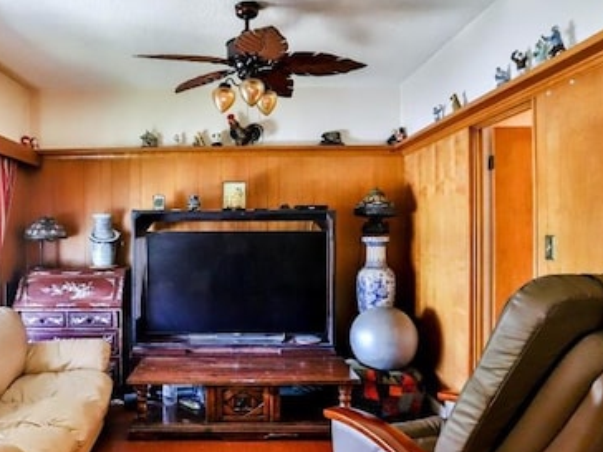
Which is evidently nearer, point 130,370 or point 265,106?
point 265,106

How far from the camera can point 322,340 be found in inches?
141

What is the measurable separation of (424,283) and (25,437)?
2880mm

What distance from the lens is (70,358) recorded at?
276 cm

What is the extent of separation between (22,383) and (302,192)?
255 centimetres

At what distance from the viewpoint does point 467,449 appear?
1.40 m

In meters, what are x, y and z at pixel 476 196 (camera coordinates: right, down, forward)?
(1.02, -0.17, 3.00)

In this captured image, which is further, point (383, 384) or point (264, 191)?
point (264, 191)

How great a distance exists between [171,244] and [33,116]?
5.56 ft

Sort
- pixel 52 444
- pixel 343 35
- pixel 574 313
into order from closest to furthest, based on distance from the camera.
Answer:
pixel 574 313 < pixel 52 444 < pixel 343 35

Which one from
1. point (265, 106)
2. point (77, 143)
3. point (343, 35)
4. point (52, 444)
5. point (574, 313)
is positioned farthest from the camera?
point (77, 143)

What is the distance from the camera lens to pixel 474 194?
300 cm

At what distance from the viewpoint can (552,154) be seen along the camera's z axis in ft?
7.54

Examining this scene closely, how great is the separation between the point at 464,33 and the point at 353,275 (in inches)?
76.6

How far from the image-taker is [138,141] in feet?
12.3

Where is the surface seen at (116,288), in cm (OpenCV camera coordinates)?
(-143, 49, 332)

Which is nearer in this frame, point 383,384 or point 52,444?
point 52,444

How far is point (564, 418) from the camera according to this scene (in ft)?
4.49

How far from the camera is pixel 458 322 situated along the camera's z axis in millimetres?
3162

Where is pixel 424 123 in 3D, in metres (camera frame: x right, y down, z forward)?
(0.88, -0.76, 3.66)

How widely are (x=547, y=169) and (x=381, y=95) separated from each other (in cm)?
203

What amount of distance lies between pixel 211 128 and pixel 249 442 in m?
2.48

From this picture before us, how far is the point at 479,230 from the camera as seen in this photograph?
118 inches
